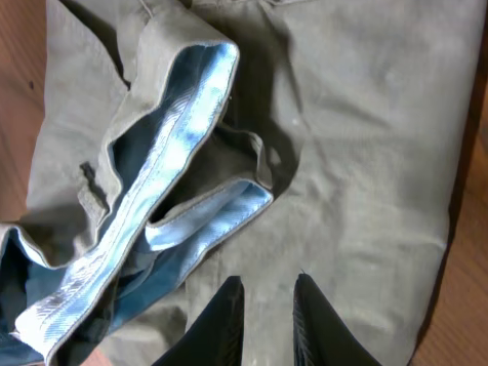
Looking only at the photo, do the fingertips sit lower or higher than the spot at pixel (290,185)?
Lower.
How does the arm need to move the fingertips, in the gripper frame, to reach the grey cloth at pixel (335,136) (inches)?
1.3in right / 0.8in up / 3.5in forward.
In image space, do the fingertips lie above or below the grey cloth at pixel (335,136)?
Below.
